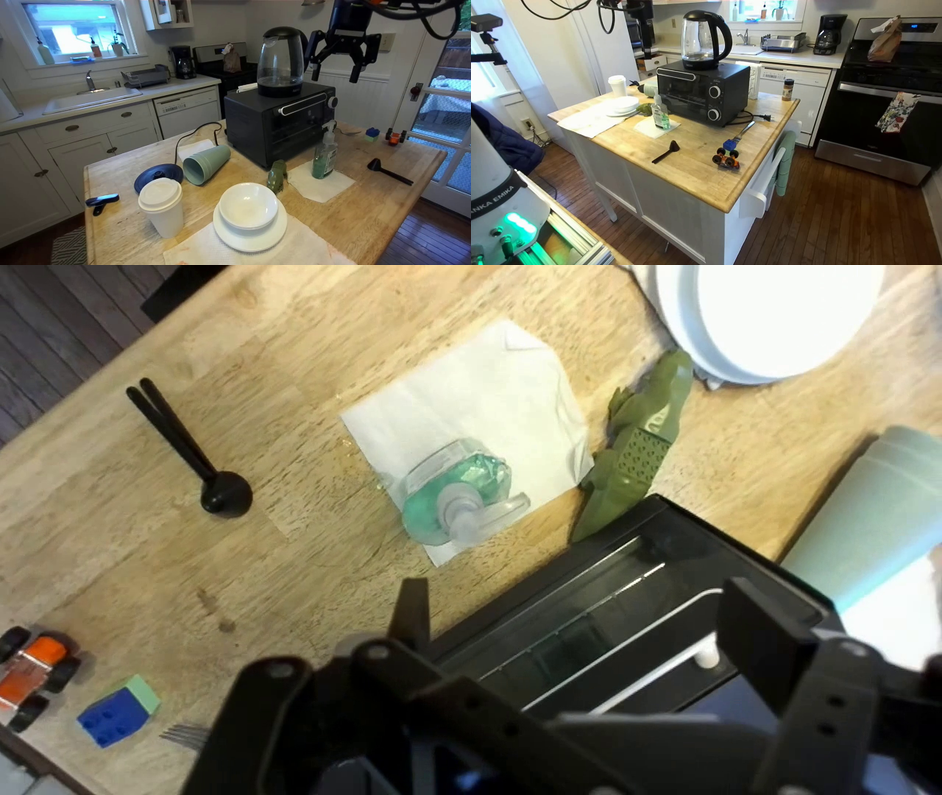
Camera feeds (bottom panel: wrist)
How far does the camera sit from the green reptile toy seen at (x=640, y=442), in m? Estimated at 0.393 metres.
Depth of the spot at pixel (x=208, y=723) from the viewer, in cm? About 47.1 centimetres.
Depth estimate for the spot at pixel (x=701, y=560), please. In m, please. 0.366 metres, roughly.
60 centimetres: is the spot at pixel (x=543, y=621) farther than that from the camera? no
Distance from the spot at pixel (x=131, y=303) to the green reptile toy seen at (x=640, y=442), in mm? About 1248 millimetres.
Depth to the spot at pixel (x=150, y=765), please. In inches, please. About 18.7 inches from the camera.
